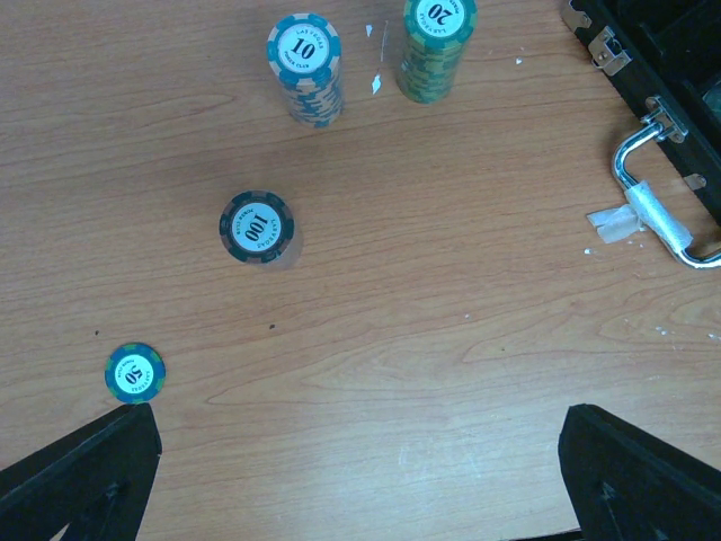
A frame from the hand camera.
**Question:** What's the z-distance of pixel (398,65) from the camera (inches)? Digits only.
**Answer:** 12.0

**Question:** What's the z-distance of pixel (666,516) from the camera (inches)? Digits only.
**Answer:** 2.5

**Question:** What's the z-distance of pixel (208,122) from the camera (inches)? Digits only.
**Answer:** 11.9

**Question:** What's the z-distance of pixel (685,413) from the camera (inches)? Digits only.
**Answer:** 11.7

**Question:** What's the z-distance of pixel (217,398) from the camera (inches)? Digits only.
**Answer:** 11.6

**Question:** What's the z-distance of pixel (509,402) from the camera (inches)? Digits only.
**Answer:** 11.6

